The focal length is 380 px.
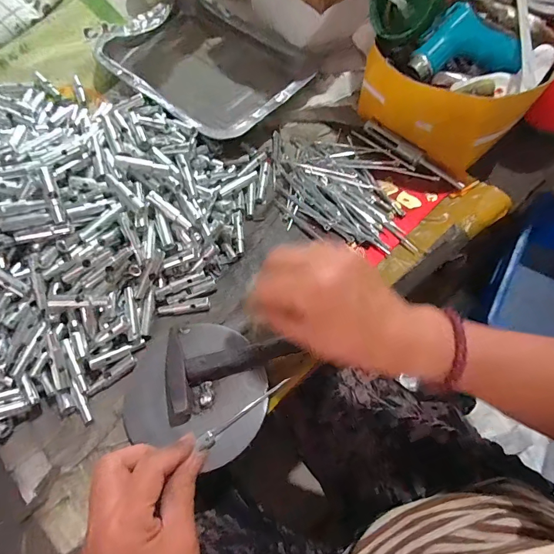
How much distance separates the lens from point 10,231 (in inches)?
13.55

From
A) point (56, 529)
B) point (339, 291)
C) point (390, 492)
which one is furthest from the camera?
point (390, 492)

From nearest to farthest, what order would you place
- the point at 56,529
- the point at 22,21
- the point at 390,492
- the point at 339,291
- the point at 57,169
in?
the point at 339,291
the point at 56,529
the point at 57,169
the point at 390,492
the point at 22,21

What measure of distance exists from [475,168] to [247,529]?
662 millimetres

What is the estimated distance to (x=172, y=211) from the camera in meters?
0.379

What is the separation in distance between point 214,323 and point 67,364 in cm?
13.5

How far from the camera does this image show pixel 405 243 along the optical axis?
0.402 metres

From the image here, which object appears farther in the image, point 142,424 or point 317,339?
point 142,424

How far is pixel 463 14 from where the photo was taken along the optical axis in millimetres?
381

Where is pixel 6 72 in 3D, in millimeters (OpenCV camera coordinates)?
(-365, -276, 533)

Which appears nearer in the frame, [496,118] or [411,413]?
[496,118]

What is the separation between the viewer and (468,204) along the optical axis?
42.4 centimetres

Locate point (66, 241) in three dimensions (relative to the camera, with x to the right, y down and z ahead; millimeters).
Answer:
(-189, -32, 350)

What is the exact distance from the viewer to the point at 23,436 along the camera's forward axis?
1.139 feet

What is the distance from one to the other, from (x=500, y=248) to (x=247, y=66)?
0.652m

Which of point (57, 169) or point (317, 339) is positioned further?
point (57, 169)

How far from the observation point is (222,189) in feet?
1.408

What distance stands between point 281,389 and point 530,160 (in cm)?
53.8

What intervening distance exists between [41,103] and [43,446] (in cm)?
41.9

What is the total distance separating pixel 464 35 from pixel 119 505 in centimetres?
50.8

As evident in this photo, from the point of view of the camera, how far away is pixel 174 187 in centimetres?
38.9

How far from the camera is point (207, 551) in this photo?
1.250 feet

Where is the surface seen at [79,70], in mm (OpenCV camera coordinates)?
(-277, -290, 551)
